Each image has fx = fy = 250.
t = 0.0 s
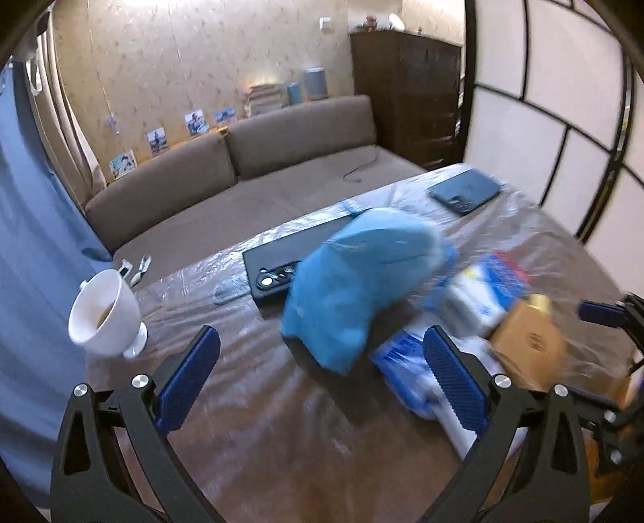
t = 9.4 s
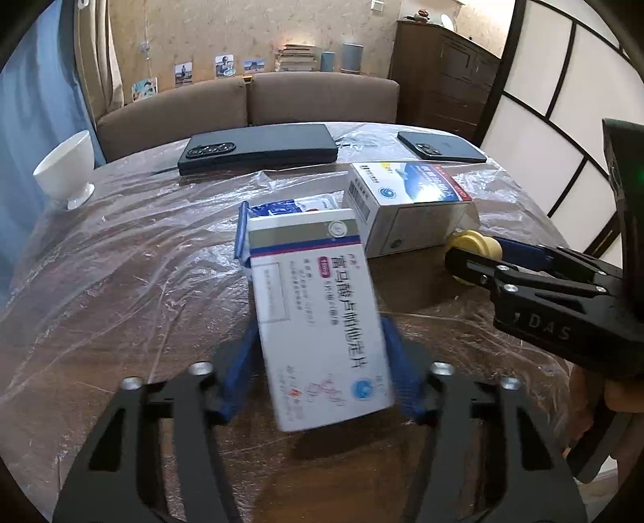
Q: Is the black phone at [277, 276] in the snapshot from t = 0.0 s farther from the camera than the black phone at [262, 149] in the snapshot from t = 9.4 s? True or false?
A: True
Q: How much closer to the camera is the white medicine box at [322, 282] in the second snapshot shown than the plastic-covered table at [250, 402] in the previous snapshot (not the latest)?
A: 7.4 cm
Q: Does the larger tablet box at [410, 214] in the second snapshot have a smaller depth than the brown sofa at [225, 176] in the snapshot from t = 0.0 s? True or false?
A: True
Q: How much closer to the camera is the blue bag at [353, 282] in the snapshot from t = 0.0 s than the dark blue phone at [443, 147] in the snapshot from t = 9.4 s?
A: 10.6 cm
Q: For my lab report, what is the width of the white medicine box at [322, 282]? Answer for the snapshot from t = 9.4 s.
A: ~4.8 cm
